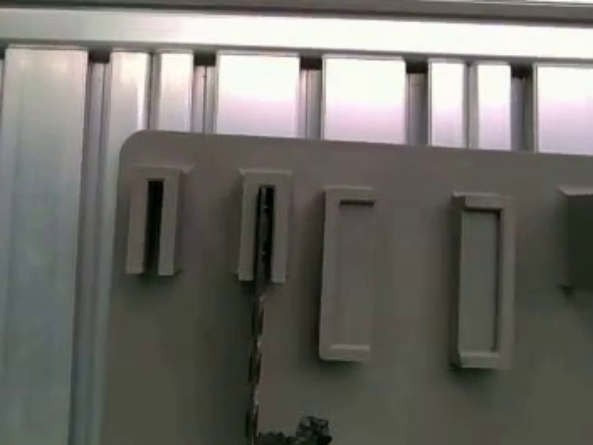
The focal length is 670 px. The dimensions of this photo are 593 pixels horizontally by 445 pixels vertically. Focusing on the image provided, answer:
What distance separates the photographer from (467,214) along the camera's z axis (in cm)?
23.6

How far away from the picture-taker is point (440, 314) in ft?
0.80

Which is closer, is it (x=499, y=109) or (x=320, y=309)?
(x=320, y=309)

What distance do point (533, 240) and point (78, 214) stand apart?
0.536 ft

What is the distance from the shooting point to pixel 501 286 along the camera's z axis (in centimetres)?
23.5

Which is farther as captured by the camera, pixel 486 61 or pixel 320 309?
pixel 486 61

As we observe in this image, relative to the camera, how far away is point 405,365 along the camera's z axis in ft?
0.80

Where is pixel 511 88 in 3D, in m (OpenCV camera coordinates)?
(0.080, -0.051, 0.254)

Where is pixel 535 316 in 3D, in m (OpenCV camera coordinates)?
(0.084, 0.033, 0.248)

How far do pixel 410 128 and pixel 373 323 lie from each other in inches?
2.85

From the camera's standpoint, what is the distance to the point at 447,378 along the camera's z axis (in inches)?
9.65

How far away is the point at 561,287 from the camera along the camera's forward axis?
24.9cm

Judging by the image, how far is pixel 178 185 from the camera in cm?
21.7

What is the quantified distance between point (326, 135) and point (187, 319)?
8.3cm

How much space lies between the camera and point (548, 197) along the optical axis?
0.25m

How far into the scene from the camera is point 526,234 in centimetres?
24.7

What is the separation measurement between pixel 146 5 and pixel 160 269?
0.332 feet

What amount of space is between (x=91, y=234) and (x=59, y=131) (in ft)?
0.13

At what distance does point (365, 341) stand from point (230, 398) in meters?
0.05

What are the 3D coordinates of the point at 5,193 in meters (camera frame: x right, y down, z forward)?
(-0.105, -0.010, 0.232)
